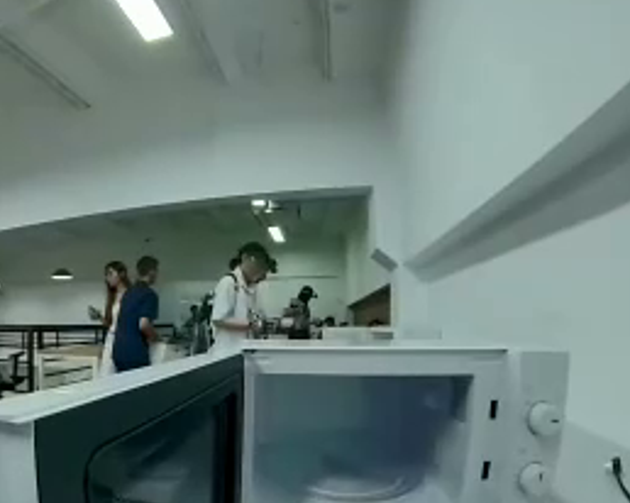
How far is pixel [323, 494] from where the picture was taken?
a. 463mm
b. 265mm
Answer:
a
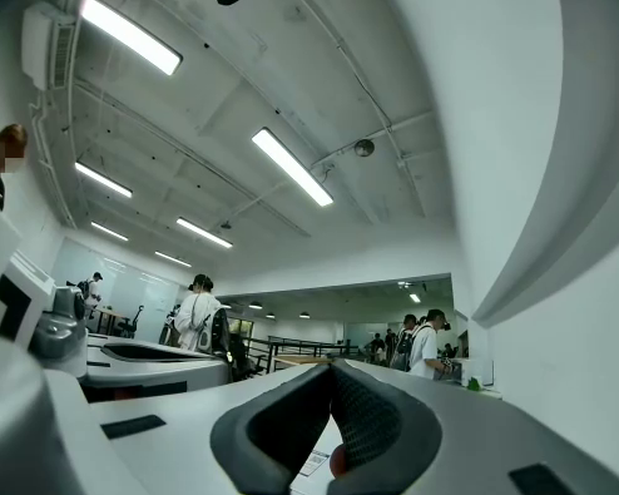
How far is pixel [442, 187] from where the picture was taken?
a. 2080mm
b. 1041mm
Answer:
a
